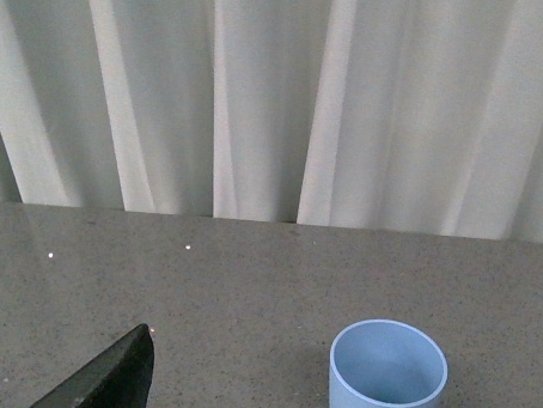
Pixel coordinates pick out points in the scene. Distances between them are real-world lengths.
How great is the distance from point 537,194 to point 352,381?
43.2 centimetres

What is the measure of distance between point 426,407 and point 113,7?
19.52 inches

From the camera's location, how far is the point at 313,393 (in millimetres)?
409

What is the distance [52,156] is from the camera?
657 millimetres

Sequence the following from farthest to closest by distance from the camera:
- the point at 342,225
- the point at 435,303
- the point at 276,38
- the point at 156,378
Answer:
the point at 342,225
the point at 276,38
the point at 435,303
the point at 156,378

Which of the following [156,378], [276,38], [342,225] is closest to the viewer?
[156,378]

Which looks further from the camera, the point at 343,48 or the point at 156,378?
the point at 343,48

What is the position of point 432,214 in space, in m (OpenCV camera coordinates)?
(0.226, 0.015, 0.658)

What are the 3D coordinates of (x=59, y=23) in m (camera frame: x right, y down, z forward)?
(-0.251, -0.213, 0.599)

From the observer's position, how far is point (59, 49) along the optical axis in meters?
0.61

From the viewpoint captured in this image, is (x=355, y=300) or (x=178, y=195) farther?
(x=178, y=195)

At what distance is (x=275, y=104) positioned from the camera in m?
0.60

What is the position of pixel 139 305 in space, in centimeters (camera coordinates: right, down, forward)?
(-14.1, 10.9, 51.5)

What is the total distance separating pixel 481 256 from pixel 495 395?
0.23m

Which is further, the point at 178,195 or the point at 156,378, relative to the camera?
the point at 178,195

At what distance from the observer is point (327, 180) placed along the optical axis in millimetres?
625

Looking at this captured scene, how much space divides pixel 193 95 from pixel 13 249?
29.7cm

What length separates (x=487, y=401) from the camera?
1.305ft

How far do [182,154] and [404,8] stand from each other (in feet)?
1.10

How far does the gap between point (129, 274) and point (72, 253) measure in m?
0.09

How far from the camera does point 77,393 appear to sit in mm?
75

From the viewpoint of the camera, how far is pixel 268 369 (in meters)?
0.43

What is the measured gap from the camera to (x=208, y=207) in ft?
2.33
